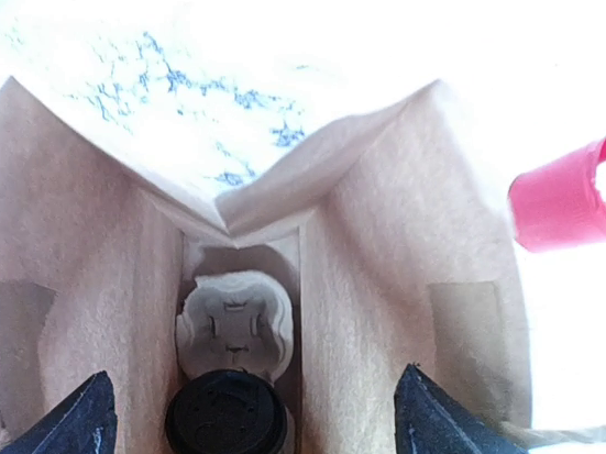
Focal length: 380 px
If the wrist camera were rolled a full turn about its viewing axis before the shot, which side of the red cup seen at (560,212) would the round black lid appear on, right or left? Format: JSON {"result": "left"}
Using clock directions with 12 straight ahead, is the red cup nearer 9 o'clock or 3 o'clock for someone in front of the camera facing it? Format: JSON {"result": "9 o'clock"}
